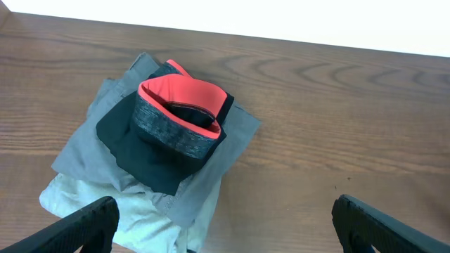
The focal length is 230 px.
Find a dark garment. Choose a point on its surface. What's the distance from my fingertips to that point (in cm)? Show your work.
Where the fingertips would meet: pixel (224, 207), depth ≈ 9.5 cm
Dark garment: pixel (162, 151), depth ≈ 33.5 cm
Ahead = object depth - fingertip depth = 33.5 - 9.5 = 24.0 cm
Right of the fingertips ≈ -9.4 cm
Down from the fingertips ≈ 0.3 cm
Distance = sqrt(ahead^2 + right^2 + down^2) = sqrt(24.0^2 + (-9.4)^2 + 0.3^2) = 25.8 cm
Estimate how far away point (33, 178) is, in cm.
41.9
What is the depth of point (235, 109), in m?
0.488
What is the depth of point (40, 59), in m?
0.516
